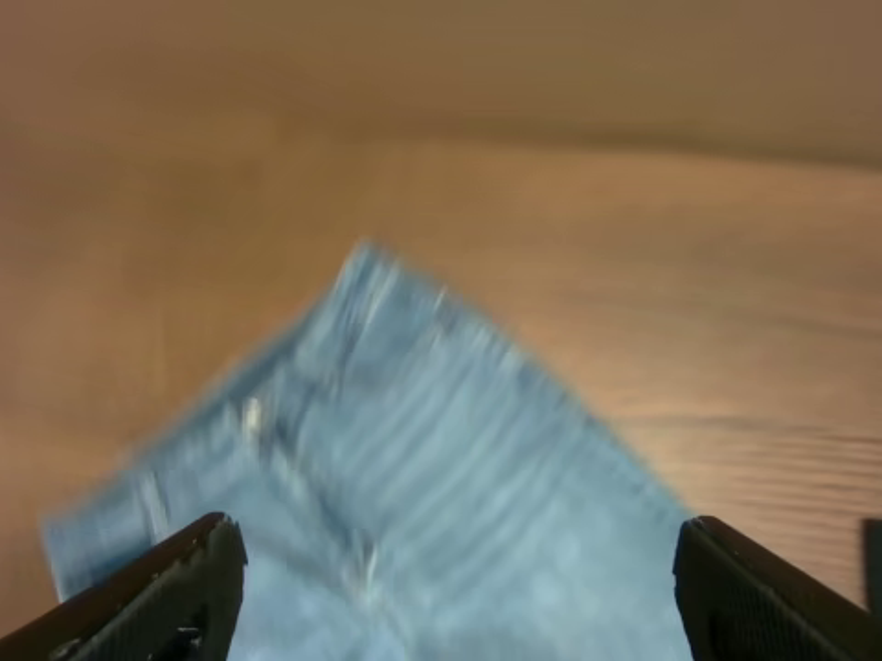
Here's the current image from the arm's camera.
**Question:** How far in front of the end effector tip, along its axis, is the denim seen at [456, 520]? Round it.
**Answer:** 29 centimeters

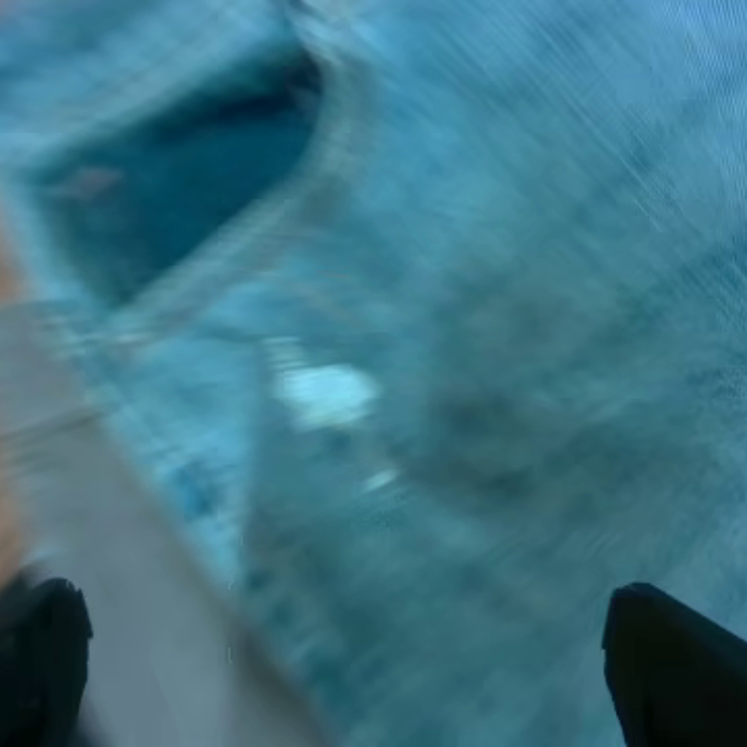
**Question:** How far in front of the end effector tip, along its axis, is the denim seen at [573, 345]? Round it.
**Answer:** 8 centimeters

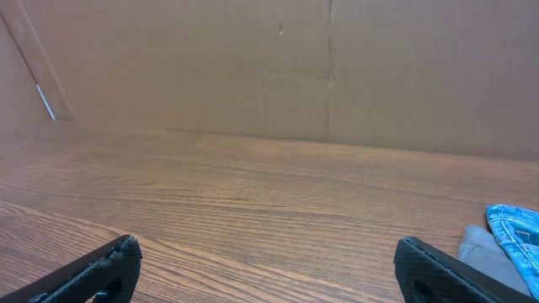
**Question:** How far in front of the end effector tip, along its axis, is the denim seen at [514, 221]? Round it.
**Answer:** 20 centimeters

